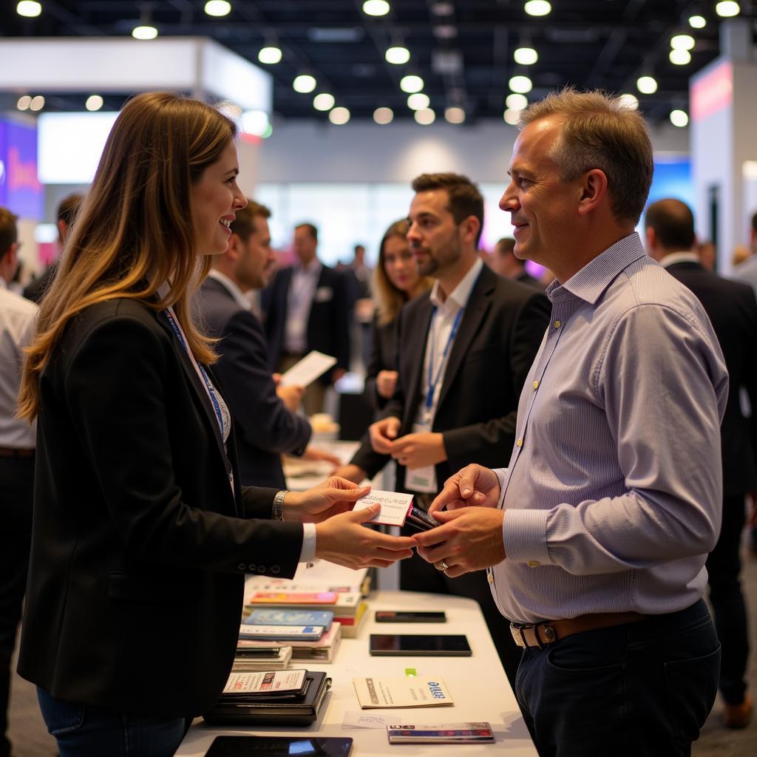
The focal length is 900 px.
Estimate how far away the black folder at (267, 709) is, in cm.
174.0
